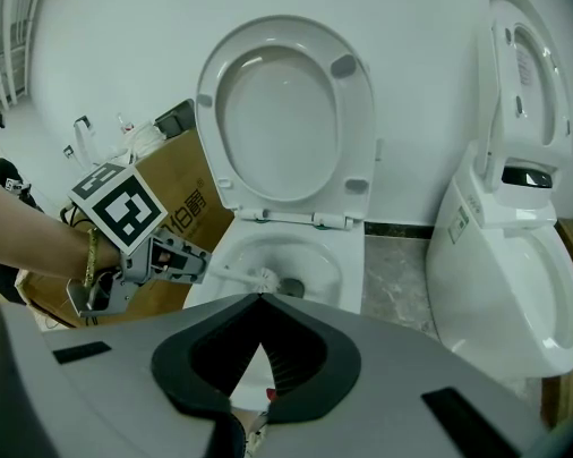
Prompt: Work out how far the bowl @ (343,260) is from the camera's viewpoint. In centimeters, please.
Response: 36.1 centimeters

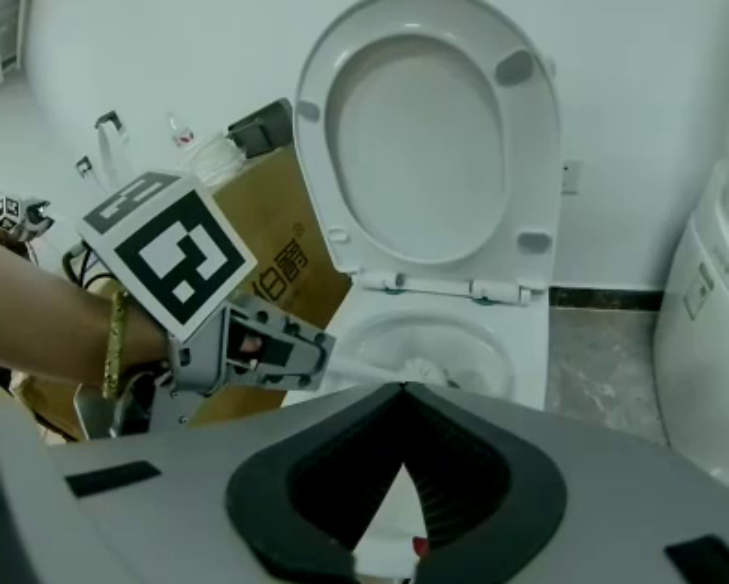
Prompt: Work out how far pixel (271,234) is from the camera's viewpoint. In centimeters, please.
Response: 59.8 centimeters

